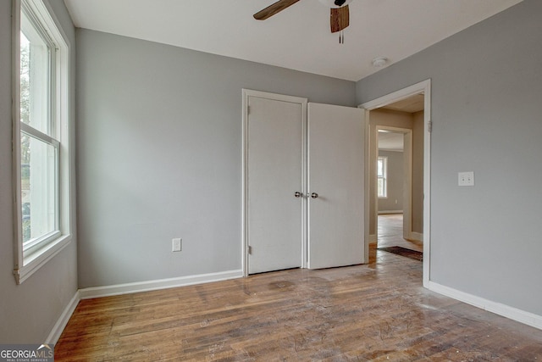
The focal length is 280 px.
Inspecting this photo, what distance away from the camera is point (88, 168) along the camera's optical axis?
2545mm

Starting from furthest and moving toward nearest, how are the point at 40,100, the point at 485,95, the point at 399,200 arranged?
the point at 399,200 → the point at 485,95 → the point at 40,100

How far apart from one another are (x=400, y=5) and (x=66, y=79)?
267 centimetres

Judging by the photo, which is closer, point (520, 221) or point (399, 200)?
point (520, 221)

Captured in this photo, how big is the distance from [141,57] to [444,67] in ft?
9.47

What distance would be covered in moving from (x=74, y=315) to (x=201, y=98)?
7.22ft

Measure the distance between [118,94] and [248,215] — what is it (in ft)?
5.74

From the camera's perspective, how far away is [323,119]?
135 inches

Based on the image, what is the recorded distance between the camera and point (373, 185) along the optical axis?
5133 mm

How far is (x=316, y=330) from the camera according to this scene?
199cm

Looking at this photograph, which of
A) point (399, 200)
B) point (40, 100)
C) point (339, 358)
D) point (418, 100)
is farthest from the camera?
point (399, 200)

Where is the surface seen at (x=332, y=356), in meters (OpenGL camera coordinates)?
(0.37, -1.05, -1.68)

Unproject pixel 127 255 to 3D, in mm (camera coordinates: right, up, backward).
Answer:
(-1364, -708, -2680)

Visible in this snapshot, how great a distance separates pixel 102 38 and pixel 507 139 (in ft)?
11.7

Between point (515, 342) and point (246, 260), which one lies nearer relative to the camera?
point (515, 342)

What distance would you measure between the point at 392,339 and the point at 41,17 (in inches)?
121

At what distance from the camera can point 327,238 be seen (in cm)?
344

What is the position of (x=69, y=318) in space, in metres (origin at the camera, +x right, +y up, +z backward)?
(-1.53, -1.05, -2.15)

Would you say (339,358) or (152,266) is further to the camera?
(152,266)

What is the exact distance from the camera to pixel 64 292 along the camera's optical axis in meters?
2.11

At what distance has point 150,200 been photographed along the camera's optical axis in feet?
9.03

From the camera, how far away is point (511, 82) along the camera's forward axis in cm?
219

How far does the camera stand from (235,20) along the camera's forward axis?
2402mm
